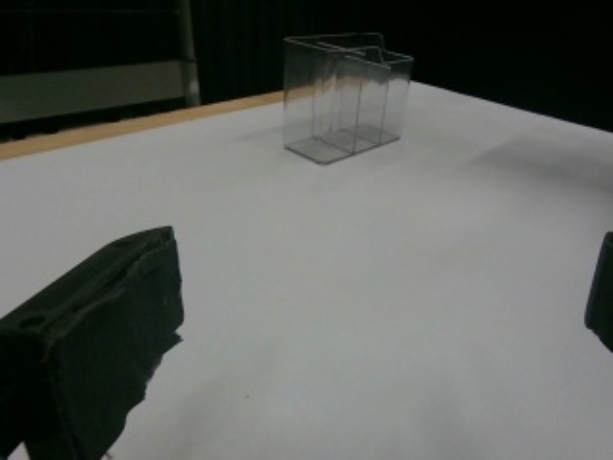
How wide should I open the fingers to get around the organizer? 12.5cm
